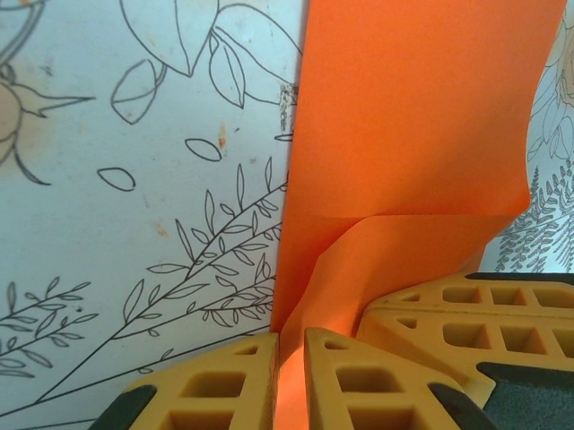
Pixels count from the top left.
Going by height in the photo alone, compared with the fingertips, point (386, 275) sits higher.
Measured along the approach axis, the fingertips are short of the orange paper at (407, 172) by 2 centimeters.
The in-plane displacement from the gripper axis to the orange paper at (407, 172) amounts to 3 centimeters right and 4 centimeters up.
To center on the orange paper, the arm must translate right.
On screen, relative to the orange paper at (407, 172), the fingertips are lower.
